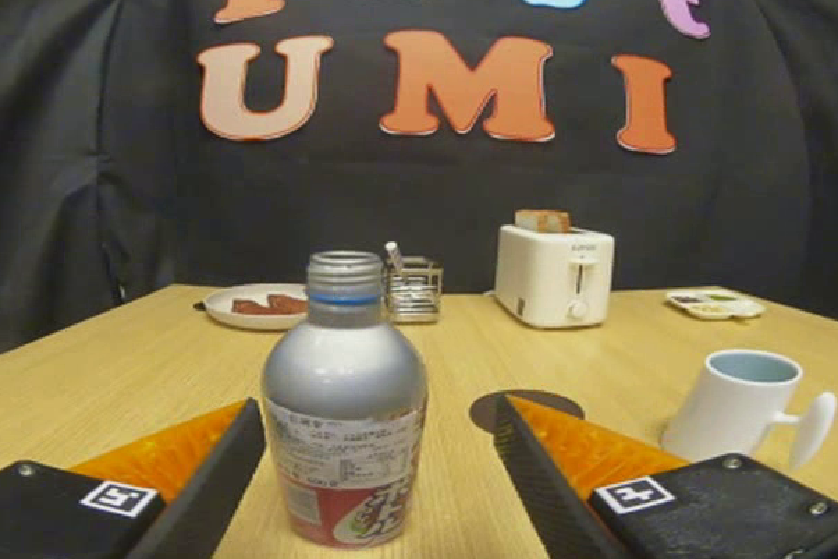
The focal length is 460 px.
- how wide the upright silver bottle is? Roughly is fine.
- Probably around 7 centimeters.
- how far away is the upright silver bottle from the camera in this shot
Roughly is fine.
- The upright silver bottle sits about 17 centimeters away.
